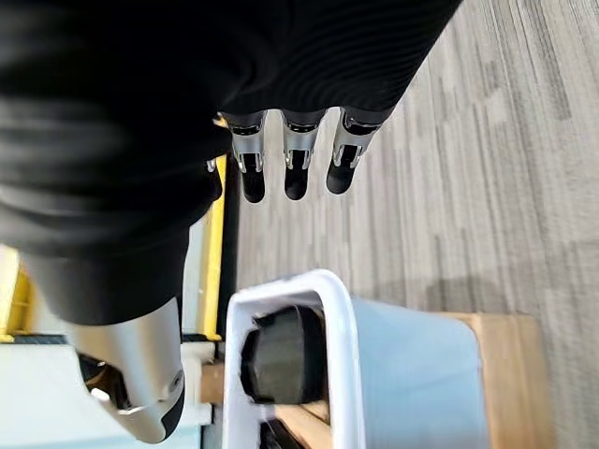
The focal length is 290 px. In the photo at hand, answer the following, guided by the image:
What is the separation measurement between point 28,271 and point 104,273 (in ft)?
0.055

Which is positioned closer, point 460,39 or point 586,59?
point 586,59

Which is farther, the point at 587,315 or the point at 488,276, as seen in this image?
the point at 488,276

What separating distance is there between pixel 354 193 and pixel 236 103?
0.931m

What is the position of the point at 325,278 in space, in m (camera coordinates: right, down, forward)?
(0.046, 0.046, 0.343)

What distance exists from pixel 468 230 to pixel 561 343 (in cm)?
25.4

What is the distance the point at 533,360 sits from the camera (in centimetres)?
49.4

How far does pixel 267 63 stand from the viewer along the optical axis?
6.6cm

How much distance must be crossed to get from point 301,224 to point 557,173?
842 mm

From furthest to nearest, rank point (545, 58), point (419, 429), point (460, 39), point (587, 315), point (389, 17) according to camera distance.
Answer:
point (460, 39) > point (545, 58) > point (587, 315) > point (419, 429) > point (389, 17)

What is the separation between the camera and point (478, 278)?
23.95 inches

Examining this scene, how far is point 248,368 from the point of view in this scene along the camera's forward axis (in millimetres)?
562

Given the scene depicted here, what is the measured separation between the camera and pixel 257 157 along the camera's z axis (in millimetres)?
163

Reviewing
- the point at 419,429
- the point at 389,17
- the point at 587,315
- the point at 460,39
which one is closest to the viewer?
the point at 389,17

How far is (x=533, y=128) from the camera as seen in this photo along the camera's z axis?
55.4cm

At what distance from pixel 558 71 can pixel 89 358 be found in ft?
2.572

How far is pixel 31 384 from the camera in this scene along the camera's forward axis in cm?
144.4

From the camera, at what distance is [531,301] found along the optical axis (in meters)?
0.525

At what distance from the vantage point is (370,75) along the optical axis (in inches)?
3.13

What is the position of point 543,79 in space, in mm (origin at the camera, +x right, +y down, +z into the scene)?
(483, -300, 549)

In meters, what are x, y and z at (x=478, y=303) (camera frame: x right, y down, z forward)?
(0.392, 0.132, 0.602)

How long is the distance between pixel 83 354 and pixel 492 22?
2.997 ft

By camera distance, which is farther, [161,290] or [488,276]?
[488,276]
